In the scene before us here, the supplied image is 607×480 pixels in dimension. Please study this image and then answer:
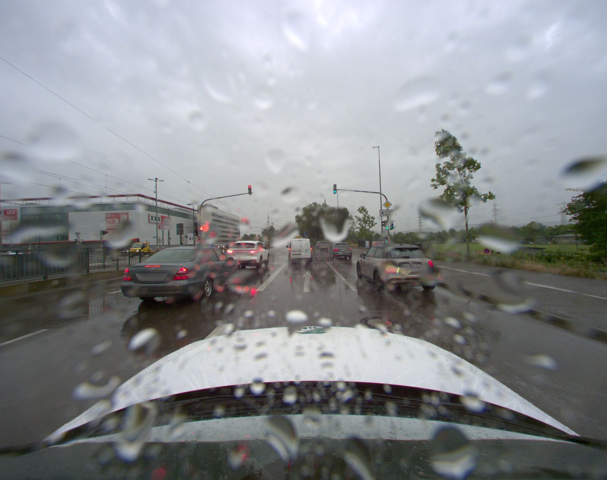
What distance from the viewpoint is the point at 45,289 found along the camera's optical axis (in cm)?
745

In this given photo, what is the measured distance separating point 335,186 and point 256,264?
1167cm

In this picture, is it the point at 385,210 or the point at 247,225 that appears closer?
the point at 247,225

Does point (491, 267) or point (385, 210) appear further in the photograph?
point (385, 210)

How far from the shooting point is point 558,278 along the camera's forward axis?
287 inches

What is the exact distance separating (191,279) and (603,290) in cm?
987

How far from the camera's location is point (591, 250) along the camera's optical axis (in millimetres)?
31749

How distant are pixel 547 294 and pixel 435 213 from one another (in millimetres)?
15624

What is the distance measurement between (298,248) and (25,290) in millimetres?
12103

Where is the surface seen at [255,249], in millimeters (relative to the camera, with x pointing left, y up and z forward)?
(2586, -482, 12852)

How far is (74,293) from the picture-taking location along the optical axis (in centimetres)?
764

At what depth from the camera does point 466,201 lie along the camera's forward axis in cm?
1435

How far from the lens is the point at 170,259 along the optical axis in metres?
5.68

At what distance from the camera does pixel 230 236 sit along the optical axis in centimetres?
1264

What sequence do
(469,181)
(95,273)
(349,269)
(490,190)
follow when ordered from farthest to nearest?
(349,269), (469,181), (490,190), (95,273)

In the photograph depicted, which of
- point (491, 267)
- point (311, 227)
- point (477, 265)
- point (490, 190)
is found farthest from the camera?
point (311, 227)

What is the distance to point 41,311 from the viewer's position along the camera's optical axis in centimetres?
744

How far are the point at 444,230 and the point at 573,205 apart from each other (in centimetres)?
2389

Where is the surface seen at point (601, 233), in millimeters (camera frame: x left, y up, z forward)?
(-32375, 679, 25715)

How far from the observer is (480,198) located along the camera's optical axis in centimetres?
1381

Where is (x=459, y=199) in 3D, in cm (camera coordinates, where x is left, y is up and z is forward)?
(-993, 254, 1506)

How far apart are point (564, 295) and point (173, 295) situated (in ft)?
29.5

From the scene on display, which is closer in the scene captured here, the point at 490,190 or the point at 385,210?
the point at 490,190
